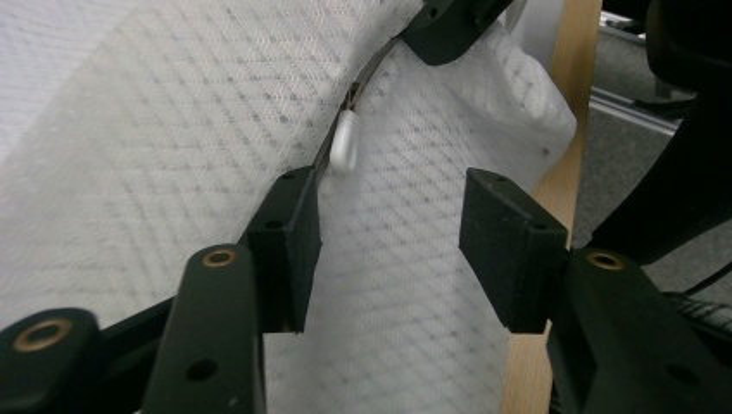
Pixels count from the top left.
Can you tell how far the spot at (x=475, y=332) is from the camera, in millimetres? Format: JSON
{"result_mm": 145}
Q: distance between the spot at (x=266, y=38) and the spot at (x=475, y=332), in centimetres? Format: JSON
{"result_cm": 13.9}
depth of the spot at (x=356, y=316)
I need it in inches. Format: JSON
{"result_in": 5.5}
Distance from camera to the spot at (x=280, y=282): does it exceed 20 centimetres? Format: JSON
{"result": false}
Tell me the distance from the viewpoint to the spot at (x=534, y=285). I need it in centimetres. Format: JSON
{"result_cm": 8.3}
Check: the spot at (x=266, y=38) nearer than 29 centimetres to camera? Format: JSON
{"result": true}
